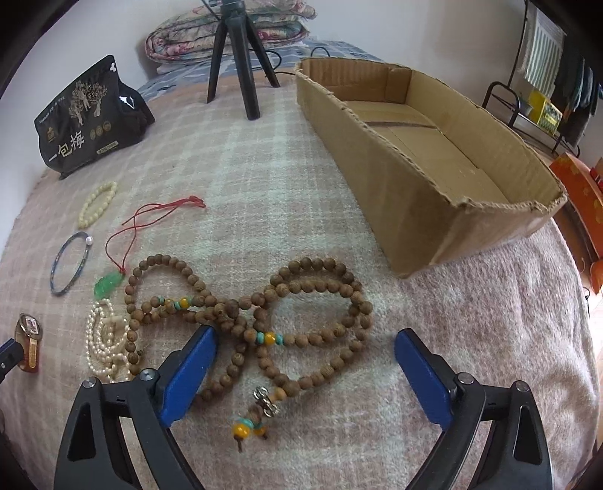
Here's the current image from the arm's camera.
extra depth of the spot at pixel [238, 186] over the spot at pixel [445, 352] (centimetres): 6
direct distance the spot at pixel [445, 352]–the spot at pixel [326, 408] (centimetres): 7
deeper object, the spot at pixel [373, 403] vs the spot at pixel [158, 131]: spot at pixel [158, 131]
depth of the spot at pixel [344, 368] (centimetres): 10
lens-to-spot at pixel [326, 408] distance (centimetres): 9
